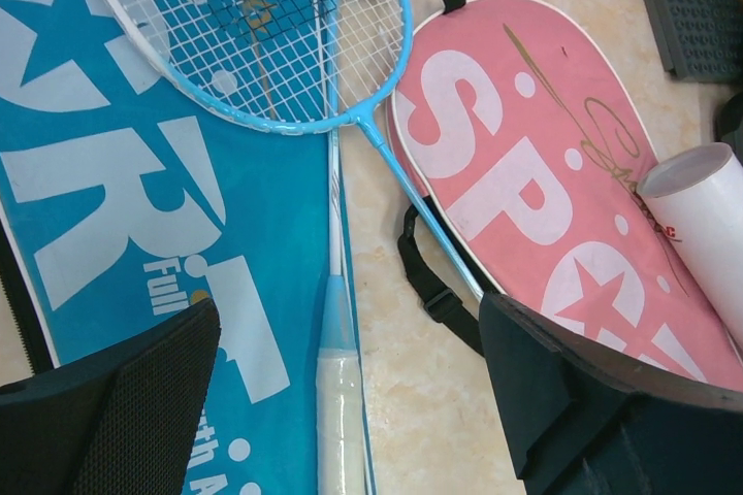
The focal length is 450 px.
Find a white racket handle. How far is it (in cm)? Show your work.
Location: (340, 433)
Edges: (317, 422), (362, 421)
Size in pixels = sqrt((362 - 317)**2 + (422 - 421)**2) = 45 px
Actual size ~ 2.7 cm
Distance = focal length * actual size / size in pixels = 450 * 2.7 / 45 = 27.0 cm
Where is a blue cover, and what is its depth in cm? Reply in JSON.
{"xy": [160, 203], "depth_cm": 25.9}
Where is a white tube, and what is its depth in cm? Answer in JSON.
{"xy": [699, 193], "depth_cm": 33.5}
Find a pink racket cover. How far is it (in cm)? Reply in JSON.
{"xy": [516, 126], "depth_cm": 34.1}
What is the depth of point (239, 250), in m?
0.270
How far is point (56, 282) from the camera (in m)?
0.234
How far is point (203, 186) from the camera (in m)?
0.268
